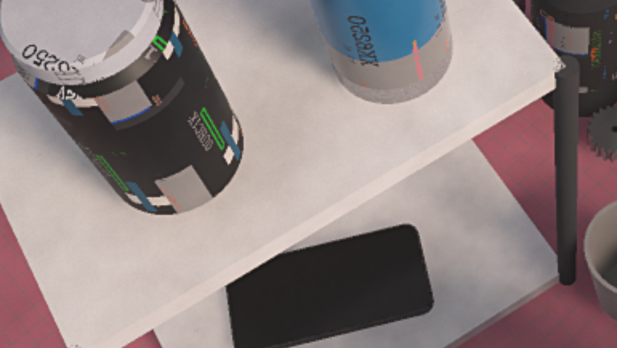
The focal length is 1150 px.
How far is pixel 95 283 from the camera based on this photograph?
58.1cm

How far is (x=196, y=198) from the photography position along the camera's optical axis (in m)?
0.573

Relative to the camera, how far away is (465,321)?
83.4 centimetres

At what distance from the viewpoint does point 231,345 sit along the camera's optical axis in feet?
2.834

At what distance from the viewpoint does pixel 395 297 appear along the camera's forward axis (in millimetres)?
845

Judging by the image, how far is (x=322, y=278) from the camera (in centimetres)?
86.3

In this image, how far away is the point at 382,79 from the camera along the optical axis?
57.0 cm

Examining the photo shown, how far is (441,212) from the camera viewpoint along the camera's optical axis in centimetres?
87.6

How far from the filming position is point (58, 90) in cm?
48.2

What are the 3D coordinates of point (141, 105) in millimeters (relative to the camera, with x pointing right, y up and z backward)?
(-70, 29, -494)
